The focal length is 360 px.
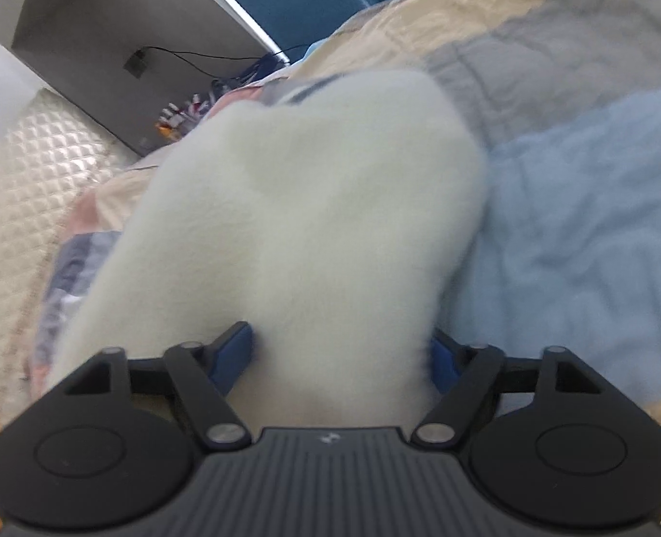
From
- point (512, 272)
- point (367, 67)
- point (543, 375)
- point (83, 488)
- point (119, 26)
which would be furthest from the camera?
point (119, 26)

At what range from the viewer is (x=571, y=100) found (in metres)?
0.160

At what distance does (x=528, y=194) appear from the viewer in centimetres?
16.3

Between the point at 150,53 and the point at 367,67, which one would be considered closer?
the point at 367,67

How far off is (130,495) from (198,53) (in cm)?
144.5

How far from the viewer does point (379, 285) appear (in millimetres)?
122

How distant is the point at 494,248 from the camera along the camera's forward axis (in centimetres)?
16.5

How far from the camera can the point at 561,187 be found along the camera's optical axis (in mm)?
149

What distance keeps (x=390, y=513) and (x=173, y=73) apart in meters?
1.531

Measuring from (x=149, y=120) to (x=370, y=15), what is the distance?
1.072 metres

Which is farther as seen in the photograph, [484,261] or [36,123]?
[36,123]

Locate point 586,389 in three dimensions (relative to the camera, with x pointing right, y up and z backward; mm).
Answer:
(62, -31, -68)

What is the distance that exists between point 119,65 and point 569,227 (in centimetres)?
152.7

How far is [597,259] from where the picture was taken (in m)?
0.123

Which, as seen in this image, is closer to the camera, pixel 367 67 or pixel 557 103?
pixel 557 103

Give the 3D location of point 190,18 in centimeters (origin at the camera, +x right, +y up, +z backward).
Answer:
(-51.0, 88.7, -99.2)

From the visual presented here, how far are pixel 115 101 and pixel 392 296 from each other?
4.516 feet

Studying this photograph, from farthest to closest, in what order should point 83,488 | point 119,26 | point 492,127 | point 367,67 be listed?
point 119,26 → point 367,67 → point 492,127 → point 83,488

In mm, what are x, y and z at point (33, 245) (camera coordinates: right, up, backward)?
(-824, 48, -746)

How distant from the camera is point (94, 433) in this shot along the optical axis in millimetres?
51

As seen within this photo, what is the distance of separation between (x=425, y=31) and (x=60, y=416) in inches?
15.73

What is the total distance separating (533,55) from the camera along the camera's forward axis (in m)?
0.192

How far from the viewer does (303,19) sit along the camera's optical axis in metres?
0.988
